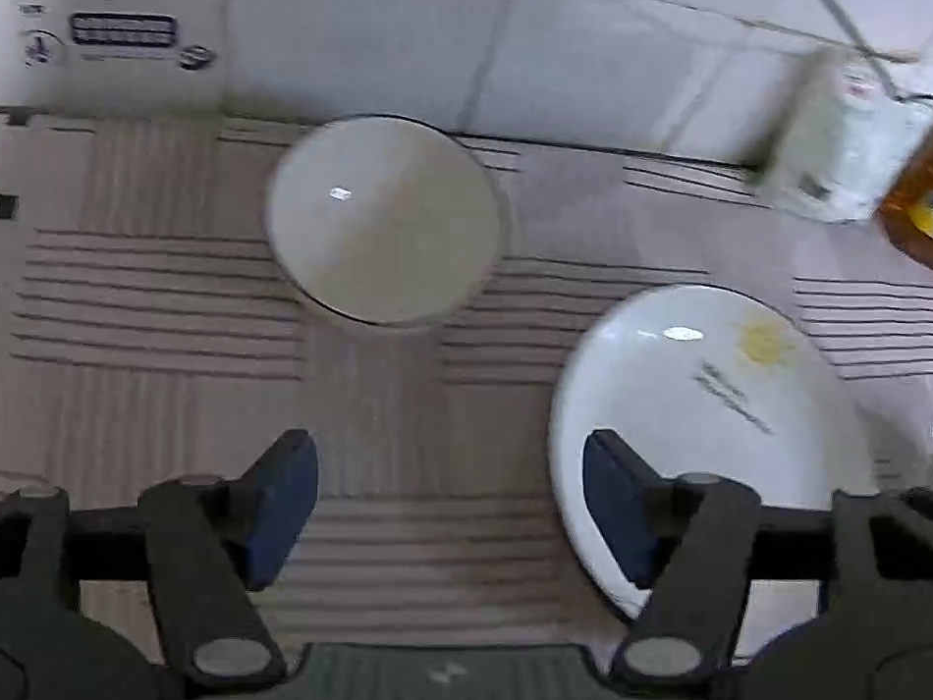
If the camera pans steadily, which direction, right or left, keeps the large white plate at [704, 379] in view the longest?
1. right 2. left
1

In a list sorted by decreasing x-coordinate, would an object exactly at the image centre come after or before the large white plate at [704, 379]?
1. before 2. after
2

